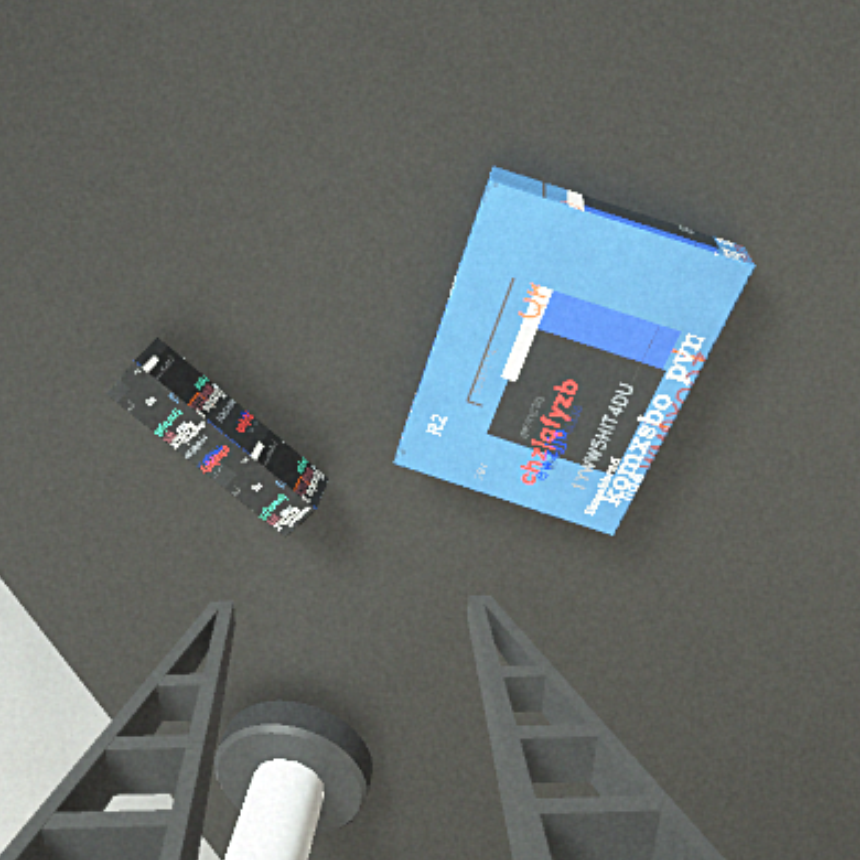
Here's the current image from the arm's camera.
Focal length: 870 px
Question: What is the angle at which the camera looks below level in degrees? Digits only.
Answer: 59

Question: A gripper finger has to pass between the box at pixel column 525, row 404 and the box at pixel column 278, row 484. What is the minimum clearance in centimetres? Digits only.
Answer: 4.3

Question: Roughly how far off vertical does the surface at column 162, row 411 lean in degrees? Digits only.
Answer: 90

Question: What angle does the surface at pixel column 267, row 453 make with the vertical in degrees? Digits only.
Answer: 1

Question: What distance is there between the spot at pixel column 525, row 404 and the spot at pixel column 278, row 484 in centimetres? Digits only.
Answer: 11.5

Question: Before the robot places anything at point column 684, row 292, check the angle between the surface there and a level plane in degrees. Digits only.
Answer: 0

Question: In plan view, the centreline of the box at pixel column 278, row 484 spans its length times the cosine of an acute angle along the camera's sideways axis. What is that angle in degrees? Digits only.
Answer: 43

